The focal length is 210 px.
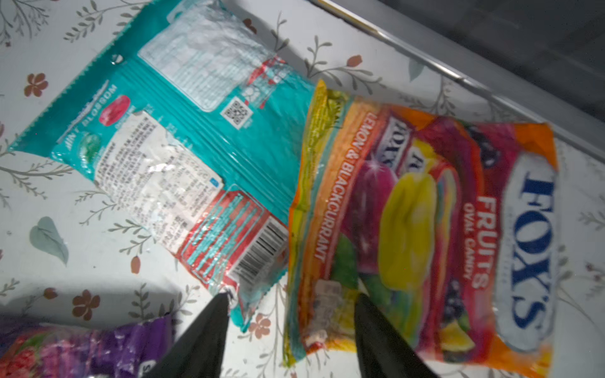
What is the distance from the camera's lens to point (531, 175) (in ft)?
0.372

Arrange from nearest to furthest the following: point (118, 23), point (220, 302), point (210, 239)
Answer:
point (220, 302), point (210, 239), point (118, 23)

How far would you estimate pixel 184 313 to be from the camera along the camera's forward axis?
13.0 cm

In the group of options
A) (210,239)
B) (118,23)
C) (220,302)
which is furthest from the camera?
(118,23)

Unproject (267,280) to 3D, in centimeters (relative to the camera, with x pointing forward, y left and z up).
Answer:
(11.3, 1.2, -4.8)

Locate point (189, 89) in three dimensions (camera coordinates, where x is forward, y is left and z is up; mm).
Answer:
(111, 53, 46)

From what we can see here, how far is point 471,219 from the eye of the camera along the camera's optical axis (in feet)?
0.355

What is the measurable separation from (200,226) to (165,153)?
39 mm

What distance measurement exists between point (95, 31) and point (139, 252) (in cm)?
14.8

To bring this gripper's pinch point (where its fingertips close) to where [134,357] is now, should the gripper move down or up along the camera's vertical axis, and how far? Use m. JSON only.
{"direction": "down", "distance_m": 0.035}

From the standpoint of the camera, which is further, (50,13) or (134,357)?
(50,13)

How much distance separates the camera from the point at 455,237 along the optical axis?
10.6 centimetres

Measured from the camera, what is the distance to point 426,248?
0.333ft

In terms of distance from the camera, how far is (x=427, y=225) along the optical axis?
0.102 m

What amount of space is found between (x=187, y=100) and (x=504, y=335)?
0.658 ft

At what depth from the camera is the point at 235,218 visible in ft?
0.355

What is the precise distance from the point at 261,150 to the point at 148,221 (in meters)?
0.069

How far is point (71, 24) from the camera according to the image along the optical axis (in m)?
0.150

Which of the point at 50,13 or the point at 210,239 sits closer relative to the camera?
the point at 210,239

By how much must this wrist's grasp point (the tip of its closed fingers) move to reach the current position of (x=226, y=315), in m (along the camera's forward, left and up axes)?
(-0.009, 0.025, 0.001)

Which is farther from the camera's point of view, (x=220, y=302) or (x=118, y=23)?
(x=118, y=23)

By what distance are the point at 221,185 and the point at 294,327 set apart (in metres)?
0.074

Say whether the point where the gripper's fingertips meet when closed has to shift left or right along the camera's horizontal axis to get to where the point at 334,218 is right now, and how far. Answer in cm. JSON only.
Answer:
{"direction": "right", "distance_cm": 2.0}

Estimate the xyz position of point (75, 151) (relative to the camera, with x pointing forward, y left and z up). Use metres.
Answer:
(0.113, 0.115, 0.016)

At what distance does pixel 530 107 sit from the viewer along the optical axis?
0.493ft

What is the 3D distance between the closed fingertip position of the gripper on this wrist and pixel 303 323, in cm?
1.5
